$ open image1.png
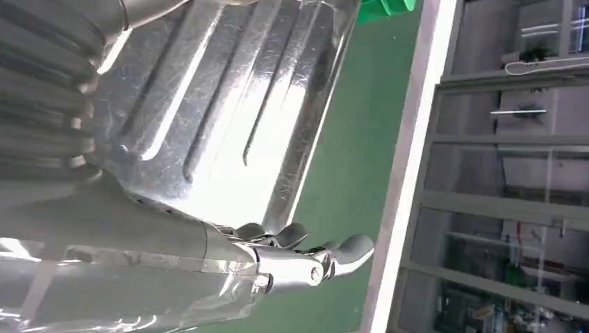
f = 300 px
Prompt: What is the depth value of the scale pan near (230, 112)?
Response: I'd say 23 centimeters.

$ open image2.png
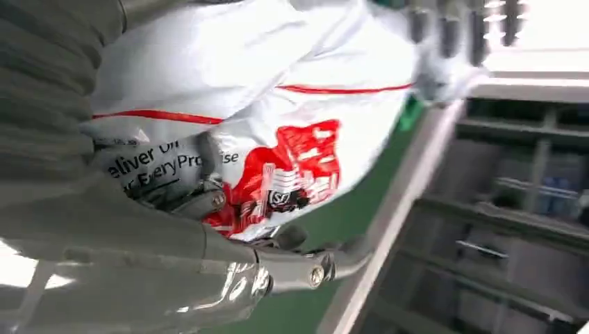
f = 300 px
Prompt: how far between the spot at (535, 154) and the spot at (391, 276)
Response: I'd say 180 centimeters.

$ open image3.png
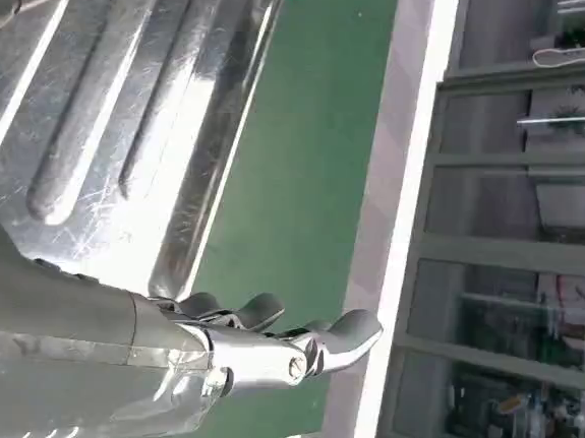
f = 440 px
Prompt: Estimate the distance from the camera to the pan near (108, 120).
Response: I'd say 23 centimeters.

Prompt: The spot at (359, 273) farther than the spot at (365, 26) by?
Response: It's 168 centimeters deeper.

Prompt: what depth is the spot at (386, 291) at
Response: About 259 centimeters.

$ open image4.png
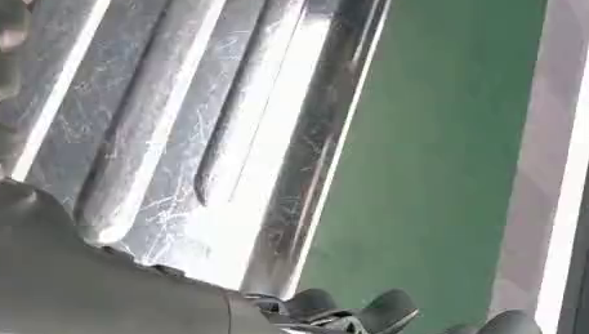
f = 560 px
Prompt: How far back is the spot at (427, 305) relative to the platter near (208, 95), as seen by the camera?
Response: The spot at (427, 305) sits 27 centimeters further back.

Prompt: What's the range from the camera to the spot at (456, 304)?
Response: I'd say 58 centimeters.

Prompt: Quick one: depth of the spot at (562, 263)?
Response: It's 237 centimeters away.

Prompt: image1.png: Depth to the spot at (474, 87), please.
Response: 260 centimeters.

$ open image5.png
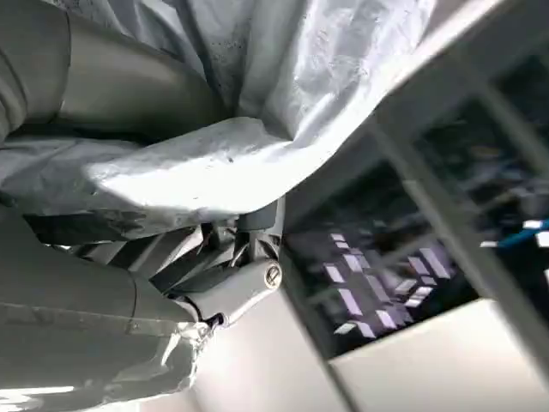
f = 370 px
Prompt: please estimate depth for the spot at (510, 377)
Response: Approximately 234 centimeters.

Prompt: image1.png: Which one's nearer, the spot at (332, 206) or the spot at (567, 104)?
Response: The spot at (332, 206), by the look of it.

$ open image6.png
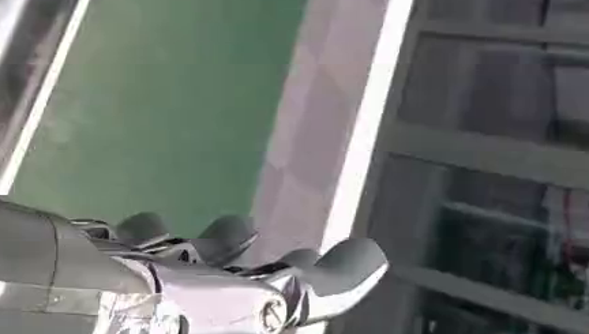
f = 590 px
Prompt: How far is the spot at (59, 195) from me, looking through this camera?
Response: Somewhere near 44 centimeters.

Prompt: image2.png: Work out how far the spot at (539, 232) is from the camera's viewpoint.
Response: 232 centimeters.

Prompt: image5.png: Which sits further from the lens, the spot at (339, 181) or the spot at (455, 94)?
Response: The spot at (339, 181).

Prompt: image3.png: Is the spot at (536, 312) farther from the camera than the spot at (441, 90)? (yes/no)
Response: no

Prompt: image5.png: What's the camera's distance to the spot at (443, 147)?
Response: 254 centimeters or so.

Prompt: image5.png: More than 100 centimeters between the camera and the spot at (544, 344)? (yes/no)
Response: yes

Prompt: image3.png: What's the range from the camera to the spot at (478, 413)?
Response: Looks like 247 centimeters.

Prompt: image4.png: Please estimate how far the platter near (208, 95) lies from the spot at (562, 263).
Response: The distance is about 250 centimeters.

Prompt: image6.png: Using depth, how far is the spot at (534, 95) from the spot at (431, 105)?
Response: My estimate is 44 centimeters.

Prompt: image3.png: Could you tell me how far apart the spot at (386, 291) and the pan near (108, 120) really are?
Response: About 248 centimeters, straight-line.

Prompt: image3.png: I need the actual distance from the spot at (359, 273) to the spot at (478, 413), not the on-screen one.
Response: Close to 103 centimeters.

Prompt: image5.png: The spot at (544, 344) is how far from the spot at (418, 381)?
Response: The distance is about 78 centimeters.

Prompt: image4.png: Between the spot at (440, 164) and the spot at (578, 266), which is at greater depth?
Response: Looks like the spot at (578, 266).

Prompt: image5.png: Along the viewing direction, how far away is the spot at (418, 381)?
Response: I'd estimate 261 centimeters.

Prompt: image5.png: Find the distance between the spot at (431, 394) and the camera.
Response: Around 256 centimeters.

